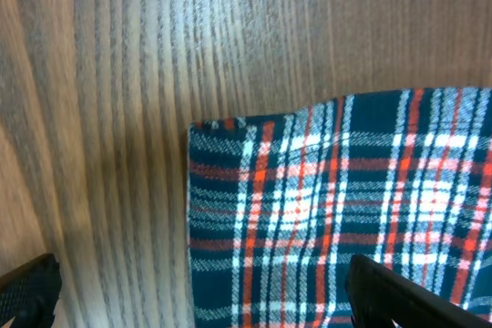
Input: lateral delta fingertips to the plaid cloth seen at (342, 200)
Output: 6.5 centimetres to the right.
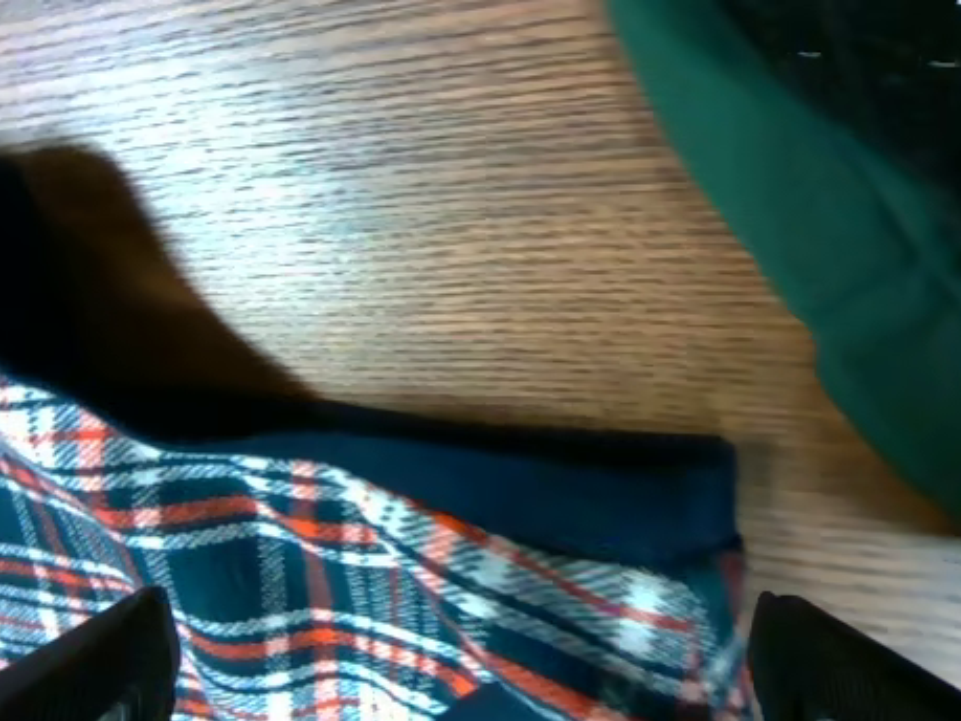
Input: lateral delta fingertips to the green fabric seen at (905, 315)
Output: 6.6 centimetres to the right.
